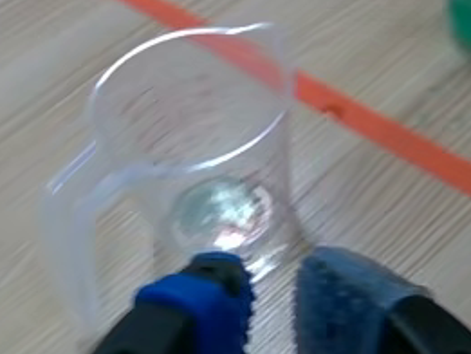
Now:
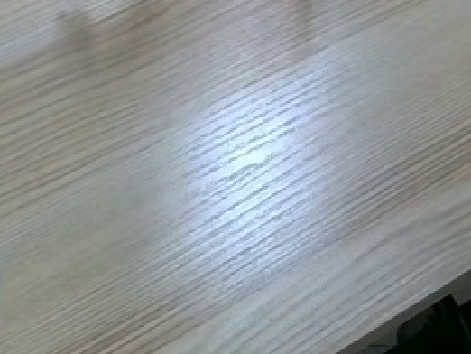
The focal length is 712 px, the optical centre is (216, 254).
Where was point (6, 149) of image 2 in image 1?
out of view
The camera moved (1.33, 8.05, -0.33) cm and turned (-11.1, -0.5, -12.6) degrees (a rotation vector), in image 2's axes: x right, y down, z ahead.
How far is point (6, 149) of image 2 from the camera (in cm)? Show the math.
Same point in image 1: out of view, so can't triangulate
Depth ≈ 31.7 cm
